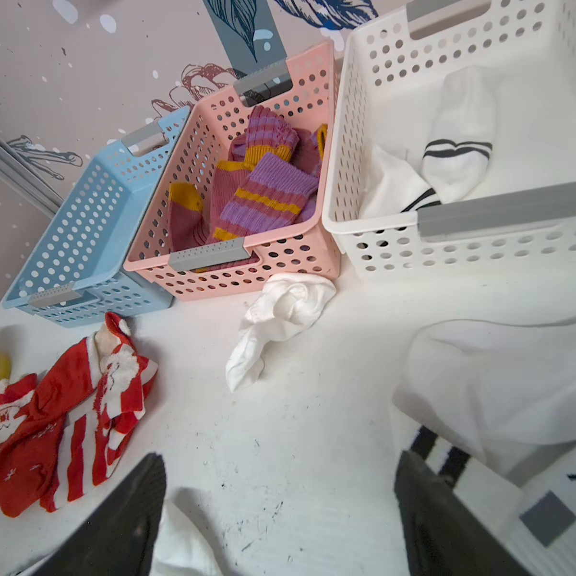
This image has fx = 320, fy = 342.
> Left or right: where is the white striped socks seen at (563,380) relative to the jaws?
right
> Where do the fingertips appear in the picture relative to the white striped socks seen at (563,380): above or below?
below
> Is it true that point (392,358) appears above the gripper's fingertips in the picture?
yes
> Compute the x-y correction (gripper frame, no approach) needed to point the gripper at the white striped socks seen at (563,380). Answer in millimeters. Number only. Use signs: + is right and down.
[165, 42]
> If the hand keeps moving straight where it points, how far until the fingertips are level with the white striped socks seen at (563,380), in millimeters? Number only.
83
